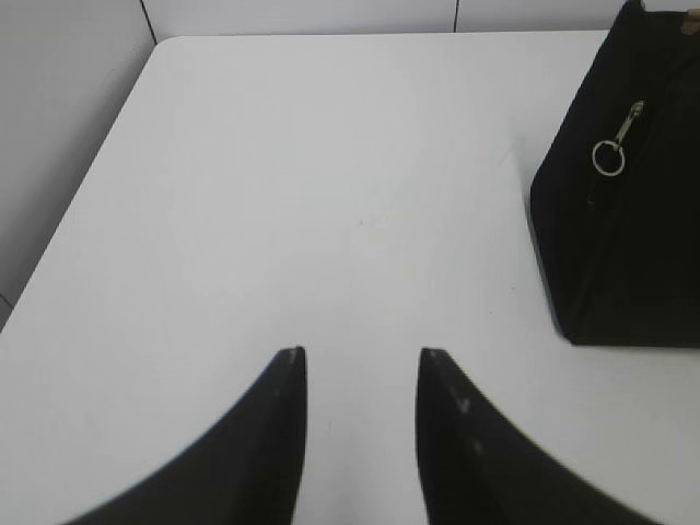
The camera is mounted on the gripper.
Prompt: From the camera, how far is pixel x=172, y=102? (Unit: centimeters)
Response: 52.2 centimeters.

Prompt: whether pixel x=439, y=222 is farther from the viewer than pixel x=338, y=429
Yes or no?
Response: Yes.

Prompt: Please determine how far apart pixel x=594, y=281 and pixel x=221, y=230 are. (Unit: centimeters)
Response: 25.6 centimeters.

